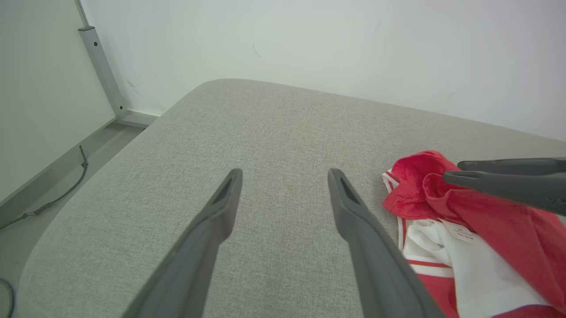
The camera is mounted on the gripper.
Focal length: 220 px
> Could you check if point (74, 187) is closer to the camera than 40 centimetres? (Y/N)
N
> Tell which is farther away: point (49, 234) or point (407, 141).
point (407, 141)
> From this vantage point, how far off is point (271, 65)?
62.8 centimetres
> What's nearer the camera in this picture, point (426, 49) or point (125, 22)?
point (426, 49)
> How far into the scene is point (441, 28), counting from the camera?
49.6 centimetres
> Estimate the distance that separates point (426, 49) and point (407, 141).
35.6 centimetres
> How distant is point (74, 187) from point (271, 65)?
70.6 centimetres
